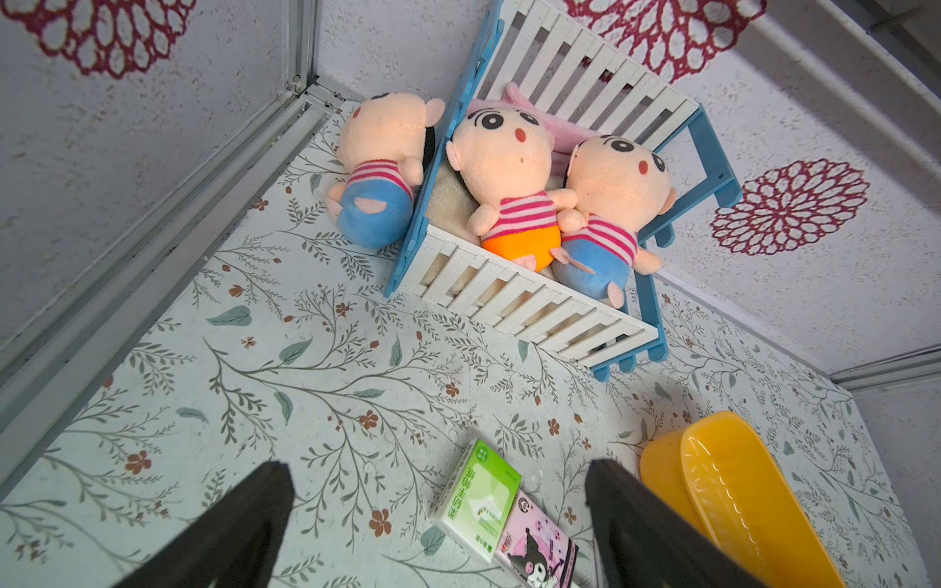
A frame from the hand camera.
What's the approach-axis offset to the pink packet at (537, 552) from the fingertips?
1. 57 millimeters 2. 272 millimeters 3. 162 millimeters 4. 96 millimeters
4. 96 millimeters
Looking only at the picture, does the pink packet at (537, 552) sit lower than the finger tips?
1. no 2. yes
2. yes
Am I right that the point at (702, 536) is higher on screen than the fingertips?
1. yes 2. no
2. no
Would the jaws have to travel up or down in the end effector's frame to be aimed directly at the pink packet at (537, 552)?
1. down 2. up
1. down
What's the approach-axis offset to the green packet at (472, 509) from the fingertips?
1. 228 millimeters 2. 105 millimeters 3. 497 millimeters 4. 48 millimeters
2. 105 millimeters
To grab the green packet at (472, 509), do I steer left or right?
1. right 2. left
1. right
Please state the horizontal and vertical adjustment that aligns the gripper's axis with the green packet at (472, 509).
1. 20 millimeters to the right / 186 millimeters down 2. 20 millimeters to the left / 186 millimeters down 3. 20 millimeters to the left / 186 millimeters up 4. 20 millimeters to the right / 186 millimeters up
1. 20 millimeters to the right / 186 millimeters down
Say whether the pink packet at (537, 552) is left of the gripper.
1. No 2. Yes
1. No
